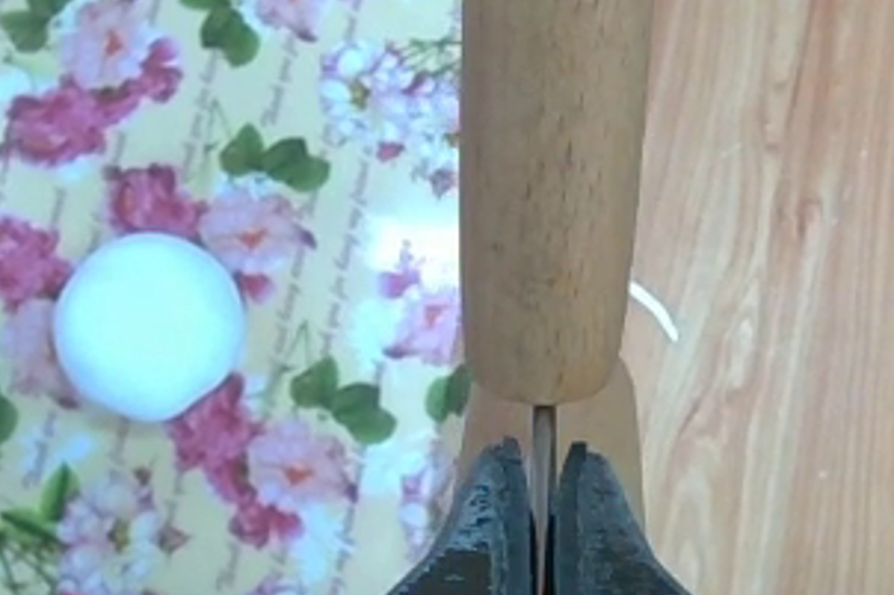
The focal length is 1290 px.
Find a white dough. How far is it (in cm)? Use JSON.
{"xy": [146, 306], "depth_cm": 39.5}
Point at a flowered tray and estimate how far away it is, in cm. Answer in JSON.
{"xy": [164, 48], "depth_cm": 44.2}
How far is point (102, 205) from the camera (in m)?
0.429
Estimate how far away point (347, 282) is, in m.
0.436
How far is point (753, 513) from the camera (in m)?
0.444
